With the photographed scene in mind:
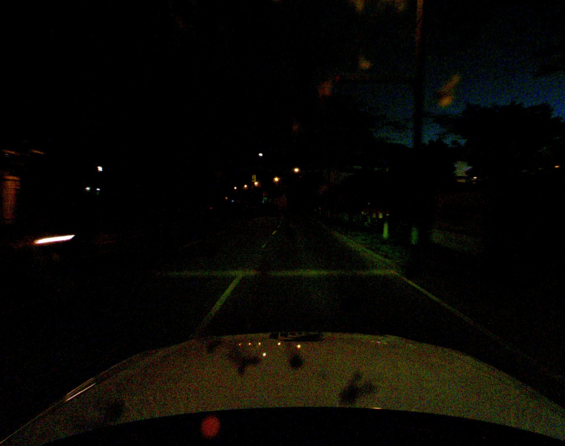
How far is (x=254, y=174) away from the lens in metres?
50.2

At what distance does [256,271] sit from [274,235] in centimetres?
955

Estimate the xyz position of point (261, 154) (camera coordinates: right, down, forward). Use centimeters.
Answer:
(-258, -847, 4135)

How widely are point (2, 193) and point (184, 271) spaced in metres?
11.5

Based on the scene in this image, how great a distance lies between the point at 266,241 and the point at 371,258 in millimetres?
6027

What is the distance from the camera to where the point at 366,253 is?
10.6 m

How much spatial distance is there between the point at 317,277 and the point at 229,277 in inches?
74.6

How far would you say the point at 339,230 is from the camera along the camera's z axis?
18989mm

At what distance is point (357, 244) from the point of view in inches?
511

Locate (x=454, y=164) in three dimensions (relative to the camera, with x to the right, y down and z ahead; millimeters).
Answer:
(21121, -7046, 39313)

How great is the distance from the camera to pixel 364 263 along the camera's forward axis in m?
8.70

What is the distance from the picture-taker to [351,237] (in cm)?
1516

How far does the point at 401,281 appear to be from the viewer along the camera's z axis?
21.9 ft

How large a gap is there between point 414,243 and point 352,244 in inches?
103

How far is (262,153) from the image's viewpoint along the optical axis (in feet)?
135

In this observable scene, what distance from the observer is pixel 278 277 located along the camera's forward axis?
24.1 feet

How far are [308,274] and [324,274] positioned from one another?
13.8 inches

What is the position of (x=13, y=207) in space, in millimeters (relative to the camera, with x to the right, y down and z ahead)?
(-11082, -657, 13961)
